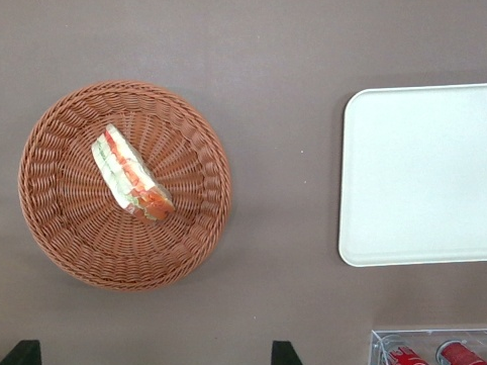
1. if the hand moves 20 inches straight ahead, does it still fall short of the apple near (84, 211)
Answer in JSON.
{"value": null}
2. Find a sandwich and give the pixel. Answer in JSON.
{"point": [129, 171]}
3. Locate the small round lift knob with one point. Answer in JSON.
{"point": null}
